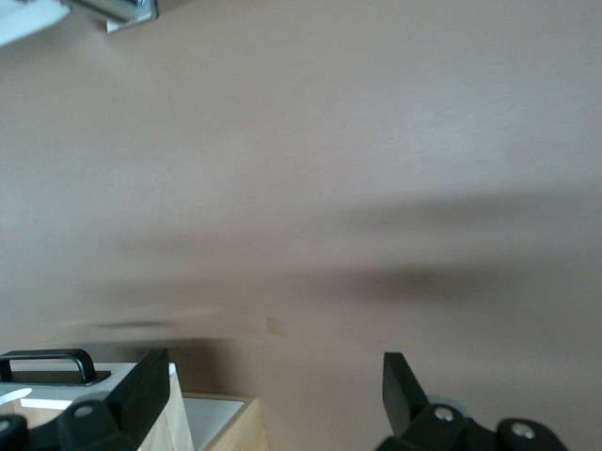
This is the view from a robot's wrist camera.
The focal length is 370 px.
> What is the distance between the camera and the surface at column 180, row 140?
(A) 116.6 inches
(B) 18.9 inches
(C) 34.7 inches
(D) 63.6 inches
(B)
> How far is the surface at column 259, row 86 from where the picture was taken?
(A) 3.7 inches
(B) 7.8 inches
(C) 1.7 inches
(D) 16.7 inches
(D)
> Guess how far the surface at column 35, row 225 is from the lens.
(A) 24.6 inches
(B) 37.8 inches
(A)
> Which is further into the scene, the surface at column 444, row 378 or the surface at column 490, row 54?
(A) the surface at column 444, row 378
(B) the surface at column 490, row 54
(A)
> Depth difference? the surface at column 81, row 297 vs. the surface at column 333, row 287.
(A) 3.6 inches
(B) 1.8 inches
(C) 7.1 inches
(C)
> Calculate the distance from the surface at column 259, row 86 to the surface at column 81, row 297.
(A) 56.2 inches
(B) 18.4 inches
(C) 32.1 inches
(B)
